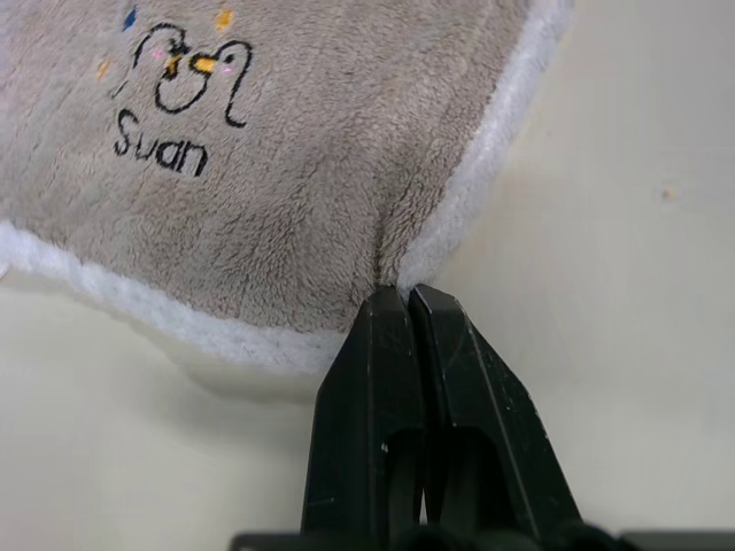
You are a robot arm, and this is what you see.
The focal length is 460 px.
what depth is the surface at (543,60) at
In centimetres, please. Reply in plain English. The distance between the lens and the surface at (543,60) is 10 centimetres.
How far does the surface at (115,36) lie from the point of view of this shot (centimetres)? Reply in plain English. The camera sees the surface at (115,36) at a depth of 13 centimetres.
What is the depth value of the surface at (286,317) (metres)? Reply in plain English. Seen from the camera, the surface at (286,317) lies at a depth of 0.10 metres.
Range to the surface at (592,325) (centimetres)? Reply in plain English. In camera coordinates, the surface at (592,325) has a depth of 10 centimetres.
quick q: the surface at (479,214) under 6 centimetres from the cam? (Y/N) N
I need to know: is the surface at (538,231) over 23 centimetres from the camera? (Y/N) N
